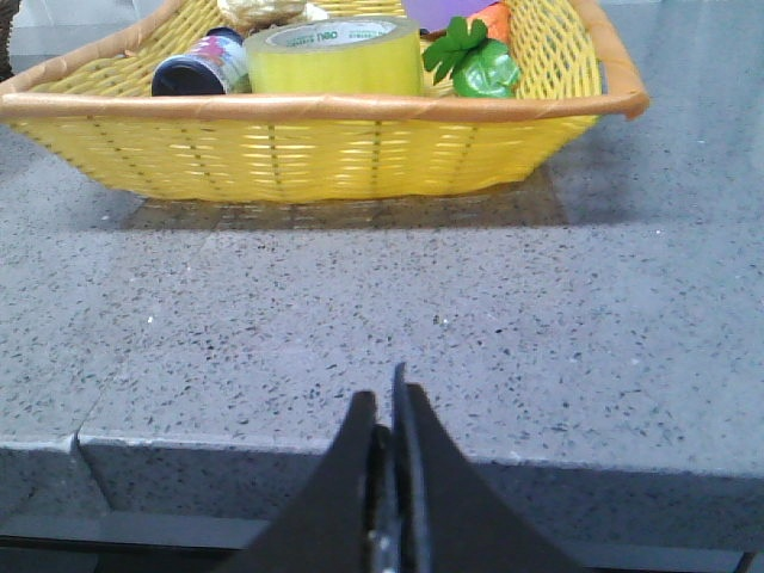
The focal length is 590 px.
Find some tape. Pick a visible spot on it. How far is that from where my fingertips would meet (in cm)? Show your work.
Where the fingertips would meet: pixel (393, 434), depth ≈ 11.7 cm
Tape: pixel (359, 54), depth ≈ 33.1 cm
Forward = object depth − fingertip depth = 33.1 − 11.7 = 21.4 cm
Right of the fingertips ≈ -1.3 cm
Down from the fingertips ≈ -15.4 cm
Total distance = √(forward² + right² + down²) = √(21.4² + (-1.3)² + (-15.4)²) = 26.4 cm
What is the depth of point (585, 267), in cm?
24.7
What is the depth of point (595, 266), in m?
0.247
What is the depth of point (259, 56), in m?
0.345
